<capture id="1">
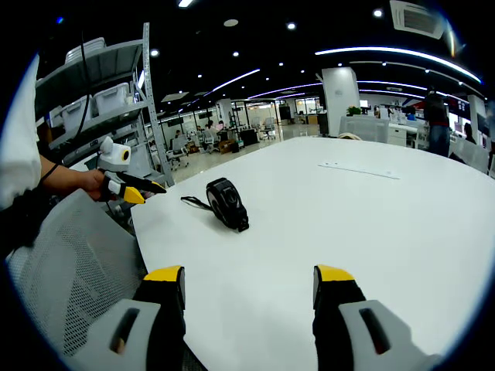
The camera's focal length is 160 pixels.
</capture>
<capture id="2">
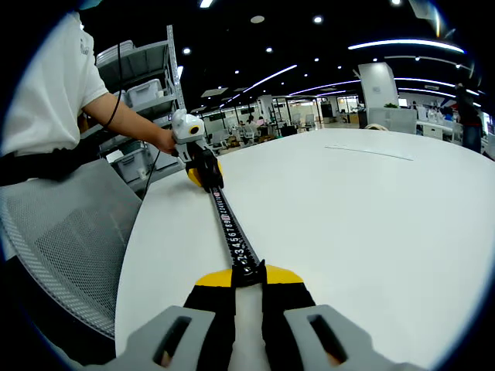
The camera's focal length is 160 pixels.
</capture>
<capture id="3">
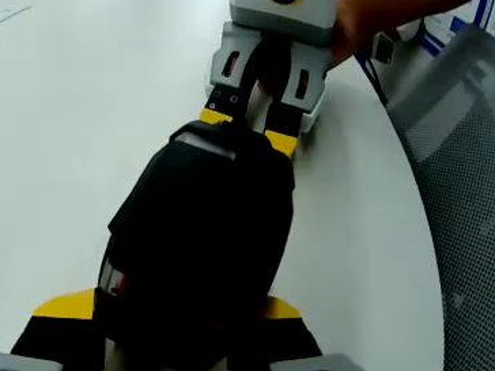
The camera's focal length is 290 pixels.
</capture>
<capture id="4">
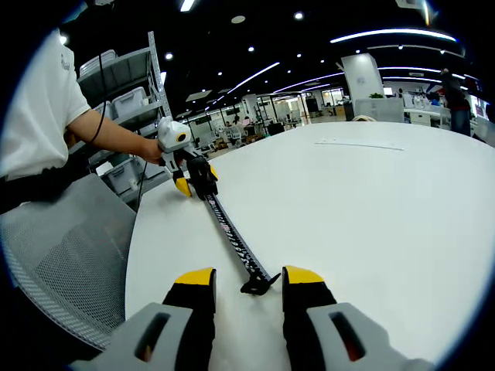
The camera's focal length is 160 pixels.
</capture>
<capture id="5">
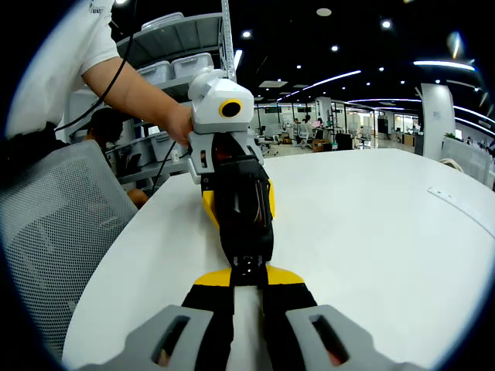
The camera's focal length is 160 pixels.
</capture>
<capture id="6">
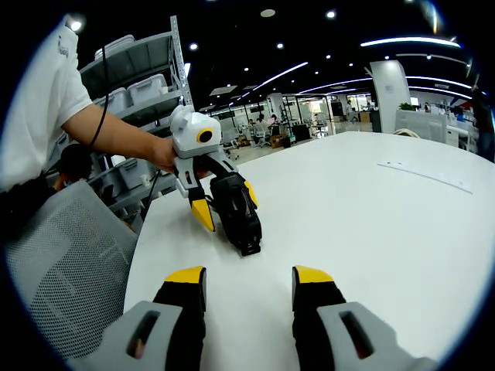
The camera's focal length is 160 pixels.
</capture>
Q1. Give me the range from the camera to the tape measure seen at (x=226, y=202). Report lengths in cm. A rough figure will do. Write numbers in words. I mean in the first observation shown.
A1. twenty-nine centimetres

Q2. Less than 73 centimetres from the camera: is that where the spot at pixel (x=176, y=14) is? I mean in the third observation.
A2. yep

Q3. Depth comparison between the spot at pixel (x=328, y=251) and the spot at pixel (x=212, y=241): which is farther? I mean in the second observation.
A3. the spot at pixel (x=212, y=241)

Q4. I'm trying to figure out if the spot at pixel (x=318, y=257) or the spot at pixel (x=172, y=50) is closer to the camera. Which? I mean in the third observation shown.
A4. the spot at pixel (x=318, y=257)

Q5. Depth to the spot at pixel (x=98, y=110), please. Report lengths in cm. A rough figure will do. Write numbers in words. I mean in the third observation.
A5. nineteen centimetres

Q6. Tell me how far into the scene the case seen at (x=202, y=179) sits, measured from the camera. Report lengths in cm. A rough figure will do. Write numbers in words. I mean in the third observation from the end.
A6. thirty-two centimetres

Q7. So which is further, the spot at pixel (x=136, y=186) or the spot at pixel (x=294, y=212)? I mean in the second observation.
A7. the spot at pixel (x=136, y=186)

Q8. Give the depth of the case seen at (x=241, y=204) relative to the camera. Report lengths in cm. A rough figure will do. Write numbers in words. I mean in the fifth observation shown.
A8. twelve centimetres

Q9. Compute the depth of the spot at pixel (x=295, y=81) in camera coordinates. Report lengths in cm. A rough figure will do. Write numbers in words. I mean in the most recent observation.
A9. four hundred seventy centimetres

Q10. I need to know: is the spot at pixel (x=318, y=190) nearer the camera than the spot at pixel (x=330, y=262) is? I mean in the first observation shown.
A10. nope

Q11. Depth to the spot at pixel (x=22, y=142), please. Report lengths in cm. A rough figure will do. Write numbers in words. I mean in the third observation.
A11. fifteen centimetres

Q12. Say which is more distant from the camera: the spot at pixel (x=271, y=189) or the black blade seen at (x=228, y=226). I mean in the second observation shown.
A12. the spot at pixel (x=271, y=189)

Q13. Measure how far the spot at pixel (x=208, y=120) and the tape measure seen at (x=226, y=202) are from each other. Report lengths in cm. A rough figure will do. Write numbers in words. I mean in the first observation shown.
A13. five hundred sixty-one centimetres

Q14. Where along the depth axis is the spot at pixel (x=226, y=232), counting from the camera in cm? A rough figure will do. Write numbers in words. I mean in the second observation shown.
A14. seventeen centimetres

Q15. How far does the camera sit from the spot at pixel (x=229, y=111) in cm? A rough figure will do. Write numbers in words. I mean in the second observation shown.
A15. five hundred thirty-five centimetres

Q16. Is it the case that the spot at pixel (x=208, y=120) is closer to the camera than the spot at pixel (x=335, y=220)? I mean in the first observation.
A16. nope

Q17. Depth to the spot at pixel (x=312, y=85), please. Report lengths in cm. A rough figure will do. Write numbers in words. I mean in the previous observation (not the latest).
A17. four hundred forty-six centimetres

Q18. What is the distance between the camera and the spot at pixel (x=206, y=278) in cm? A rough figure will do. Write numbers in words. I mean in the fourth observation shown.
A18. nine centimetres

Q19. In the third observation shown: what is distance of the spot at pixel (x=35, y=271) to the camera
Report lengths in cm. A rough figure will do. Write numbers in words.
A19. eleven centimetres

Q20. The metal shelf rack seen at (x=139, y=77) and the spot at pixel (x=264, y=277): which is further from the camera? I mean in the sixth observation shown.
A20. the metal shelf rack seen at (x=139, y=77)

